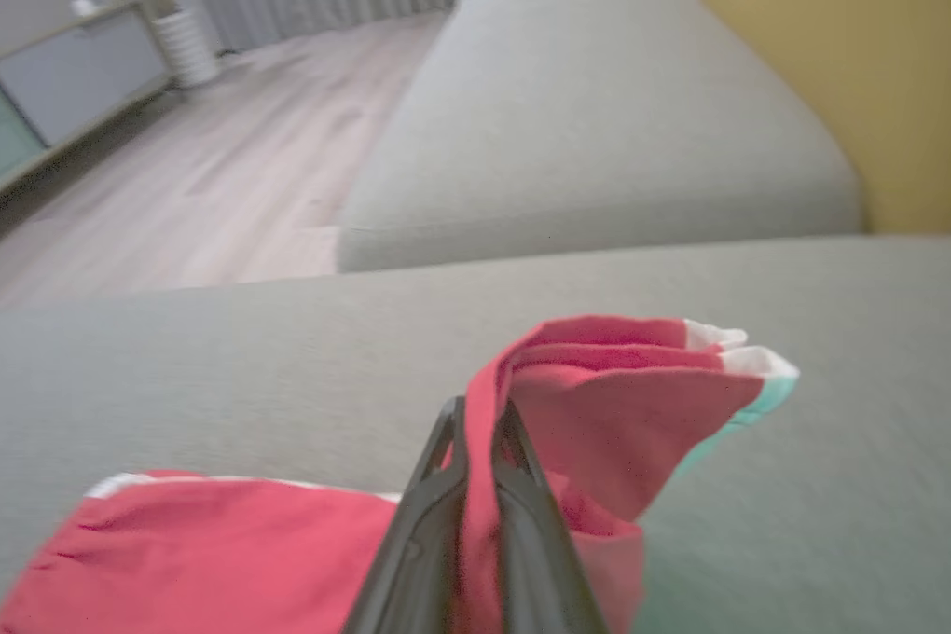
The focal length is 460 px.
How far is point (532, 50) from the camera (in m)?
0.685
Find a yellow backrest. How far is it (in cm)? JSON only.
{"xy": [929, 77], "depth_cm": 35.8}
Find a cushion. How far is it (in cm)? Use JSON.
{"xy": [601, 129], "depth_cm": 48.7}
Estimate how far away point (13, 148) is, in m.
1.663
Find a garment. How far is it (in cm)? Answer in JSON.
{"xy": [195, 574], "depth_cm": 16.6}
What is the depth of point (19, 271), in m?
1.444
